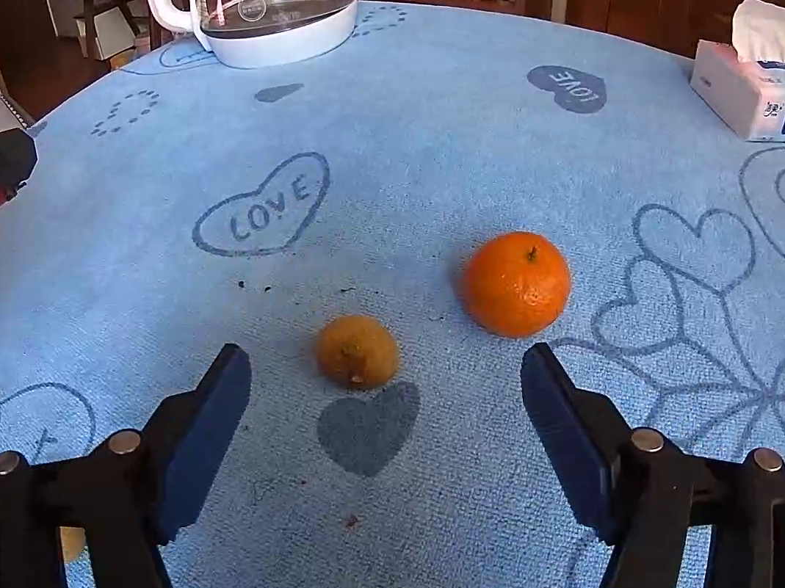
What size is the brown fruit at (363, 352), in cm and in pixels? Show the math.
True size ≈ 2.8 cm
Endpoints: (316, 352), (398, 352)
Size in the image = 398 - 316 = 82 px
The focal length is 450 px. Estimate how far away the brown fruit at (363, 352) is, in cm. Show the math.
Distance from the camera = focal length · true size / size in the image = 450 · 2.8 / 82 = 15.4 cm
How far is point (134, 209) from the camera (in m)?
0.23
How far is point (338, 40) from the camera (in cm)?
38.2
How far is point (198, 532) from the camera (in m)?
0.12
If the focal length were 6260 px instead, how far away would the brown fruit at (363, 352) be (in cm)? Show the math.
Distance from the camera = focal length · true size / size in the image = 6260 · 2.8 / 82 = 213.8 cm
